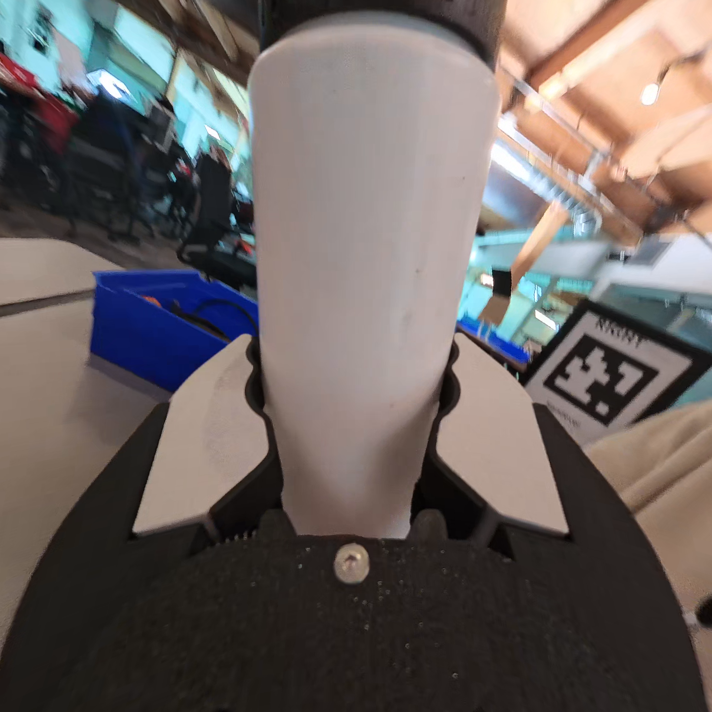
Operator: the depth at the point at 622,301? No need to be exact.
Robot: 4.0 m
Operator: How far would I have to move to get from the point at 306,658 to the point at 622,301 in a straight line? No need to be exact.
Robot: 5.4 m
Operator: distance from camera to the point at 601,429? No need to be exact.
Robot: 0.7 m
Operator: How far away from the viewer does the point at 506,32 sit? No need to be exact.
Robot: 2.9 m
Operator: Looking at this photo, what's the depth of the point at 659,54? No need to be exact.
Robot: 2.4 m
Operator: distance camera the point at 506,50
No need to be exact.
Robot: 3.1 m
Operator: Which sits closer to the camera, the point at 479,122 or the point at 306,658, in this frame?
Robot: The point at 306,658
